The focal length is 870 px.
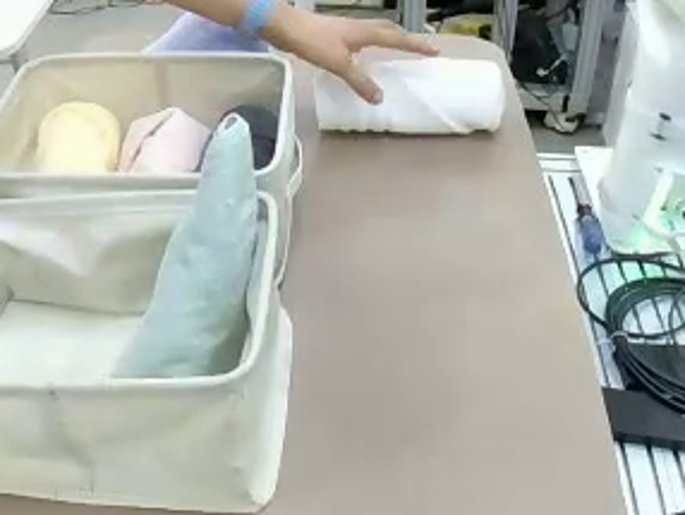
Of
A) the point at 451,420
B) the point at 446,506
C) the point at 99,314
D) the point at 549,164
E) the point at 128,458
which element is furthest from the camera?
the point at 549,164

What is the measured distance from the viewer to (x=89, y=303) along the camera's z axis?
2.435 feet

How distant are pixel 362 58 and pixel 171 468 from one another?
1.912 feet

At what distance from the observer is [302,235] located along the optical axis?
857 millimetres

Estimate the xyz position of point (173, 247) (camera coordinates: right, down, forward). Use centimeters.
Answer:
(-12.2, -0.8, 62.4)

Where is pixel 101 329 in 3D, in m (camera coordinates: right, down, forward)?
(-0.209, 0.061, 0.735)

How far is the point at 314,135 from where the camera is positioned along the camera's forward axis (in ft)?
3.29

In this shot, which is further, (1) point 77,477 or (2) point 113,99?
(2) point 113,99

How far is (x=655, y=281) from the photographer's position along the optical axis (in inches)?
40.57

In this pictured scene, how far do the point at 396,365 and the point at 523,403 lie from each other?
111 millimetres

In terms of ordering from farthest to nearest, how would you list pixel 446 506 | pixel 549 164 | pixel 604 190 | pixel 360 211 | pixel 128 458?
1. pixel 549 164
2. pixel 604 190
3. pixel 360 211
4. pixel 446 506
5. pixel 128 458

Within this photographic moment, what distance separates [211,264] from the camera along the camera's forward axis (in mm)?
616

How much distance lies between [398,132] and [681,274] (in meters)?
0.40

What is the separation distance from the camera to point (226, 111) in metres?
0.90

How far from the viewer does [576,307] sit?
78.8 cm

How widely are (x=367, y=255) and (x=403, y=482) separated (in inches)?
10.38

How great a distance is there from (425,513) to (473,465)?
59 millimetres

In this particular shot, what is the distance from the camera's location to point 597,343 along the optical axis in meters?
0.96

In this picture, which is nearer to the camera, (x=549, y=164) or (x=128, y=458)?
(x=128, y=458)

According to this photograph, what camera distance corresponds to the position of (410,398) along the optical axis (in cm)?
69.7

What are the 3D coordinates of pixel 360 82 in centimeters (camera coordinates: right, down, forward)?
(2.2, -19.1, 93.7)

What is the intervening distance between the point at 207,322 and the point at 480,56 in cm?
70.5

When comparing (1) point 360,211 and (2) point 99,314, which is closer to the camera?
(2) point 99,314
